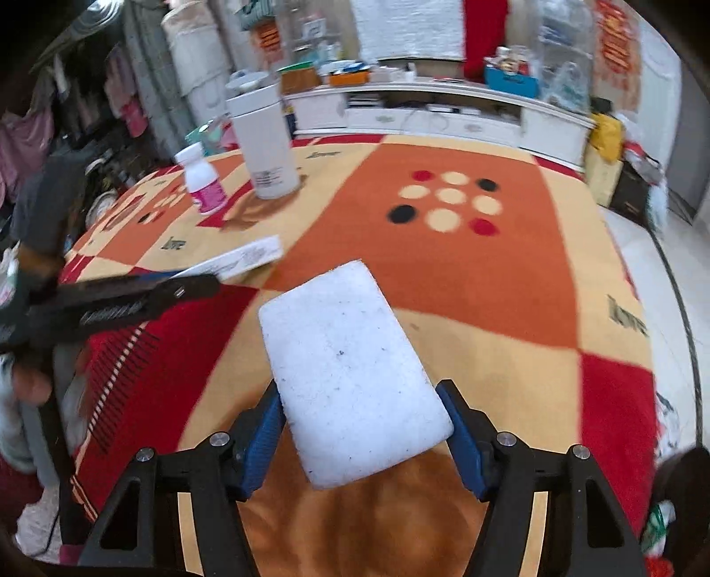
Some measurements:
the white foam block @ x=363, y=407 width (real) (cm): 5.3
